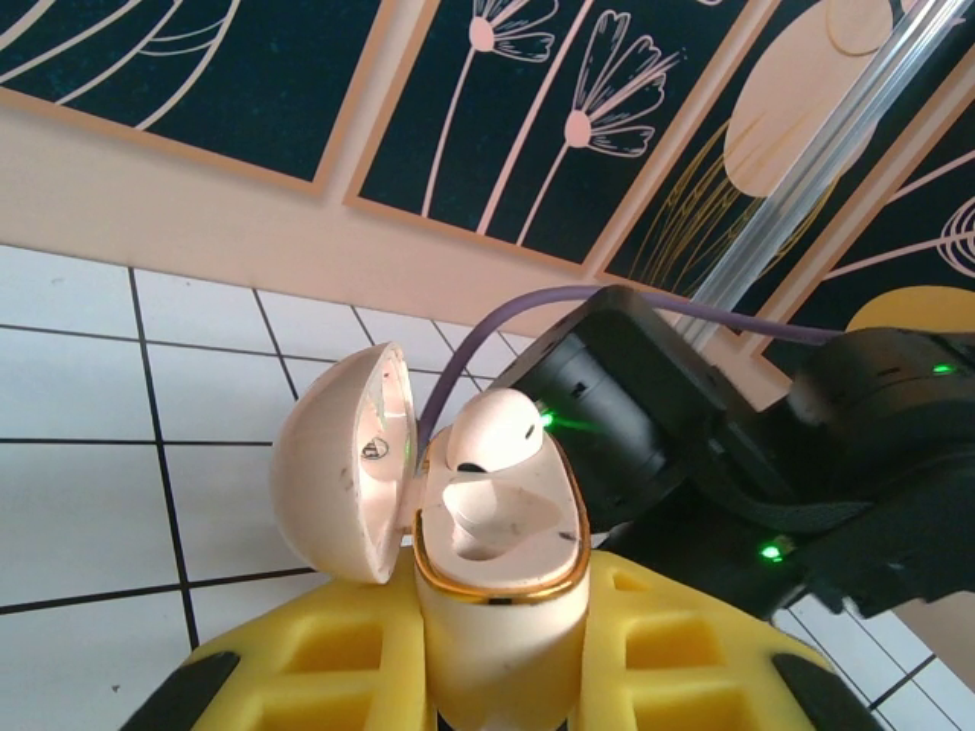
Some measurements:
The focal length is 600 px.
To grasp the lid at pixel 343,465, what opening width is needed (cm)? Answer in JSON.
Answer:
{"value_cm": 2.0}
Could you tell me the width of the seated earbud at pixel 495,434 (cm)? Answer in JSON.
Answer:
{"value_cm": 1.3}
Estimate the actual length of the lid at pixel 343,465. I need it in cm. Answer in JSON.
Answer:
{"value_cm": 3.3}
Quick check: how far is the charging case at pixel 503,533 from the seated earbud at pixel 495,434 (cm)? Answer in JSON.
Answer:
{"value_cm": 1.4}
